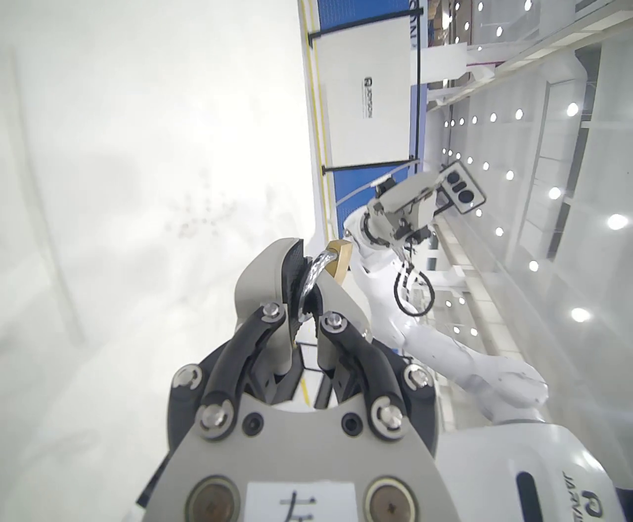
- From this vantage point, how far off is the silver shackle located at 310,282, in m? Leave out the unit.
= 0.122
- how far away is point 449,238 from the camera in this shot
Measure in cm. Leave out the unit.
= 649.3
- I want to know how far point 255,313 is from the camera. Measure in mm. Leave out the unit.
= 95
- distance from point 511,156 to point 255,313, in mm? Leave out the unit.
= 7003
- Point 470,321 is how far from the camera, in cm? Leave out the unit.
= 549.7
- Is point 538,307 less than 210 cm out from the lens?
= No
